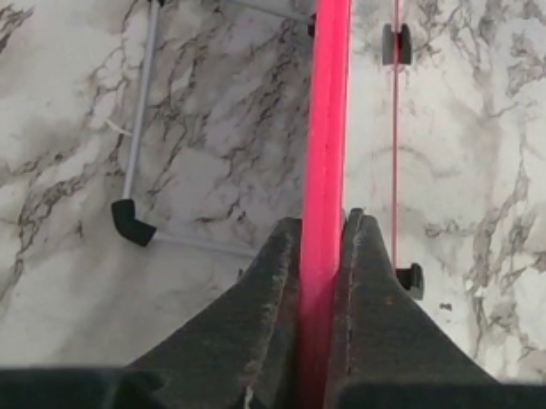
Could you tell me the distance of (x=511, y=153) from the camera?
539 millimetres

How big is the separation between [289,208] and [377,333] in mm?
341

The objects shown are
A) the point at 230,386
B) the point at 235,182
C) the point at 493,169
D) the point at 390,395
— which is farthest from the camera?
the point at 493,169

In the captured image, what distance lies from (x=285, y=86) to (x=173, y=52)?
6.9 centimetres

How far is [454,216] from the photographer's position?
0.490 metres

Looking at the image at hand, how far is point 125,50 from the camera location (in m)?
0.408

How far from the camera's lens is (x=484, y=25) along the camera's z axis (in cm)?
57.0

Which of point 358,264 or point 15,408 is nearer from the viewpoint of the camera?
point 15,408

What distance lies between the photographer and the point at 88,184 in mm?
376

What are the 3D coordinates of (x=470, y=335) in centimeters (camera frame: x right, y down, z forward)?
(12.1, 7.9, 46.6)

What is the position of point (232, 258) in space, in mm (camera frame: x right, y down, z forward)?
(-19, 27, 399)

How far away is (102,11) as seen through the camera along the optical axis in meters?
0.408

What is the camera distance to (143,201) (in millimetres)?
387

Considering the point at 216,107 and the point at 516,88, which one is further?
the point at 516,88

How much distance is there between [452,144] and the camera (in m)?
0.511

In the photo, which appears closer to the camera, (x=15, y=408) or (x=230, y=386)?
(x=15, y=408)

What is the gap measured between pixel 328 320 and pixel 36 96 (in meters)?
0.313

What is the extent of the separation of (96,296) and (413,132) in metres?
0.233

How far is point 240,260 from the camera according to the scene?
403mm

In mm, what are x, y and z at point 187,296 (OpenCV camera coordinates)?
(-40, 43, 383)

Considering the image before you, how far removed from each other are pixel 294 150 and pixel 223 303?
1.128ft

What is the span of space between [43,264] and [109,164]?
58 millimetres

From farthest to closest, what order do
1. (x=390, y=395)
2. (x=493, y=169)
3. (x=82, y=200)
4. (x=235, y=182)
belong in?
(x=493, y=169), (x=235, y=182), (x=82, y=200), (x=390, y=395)
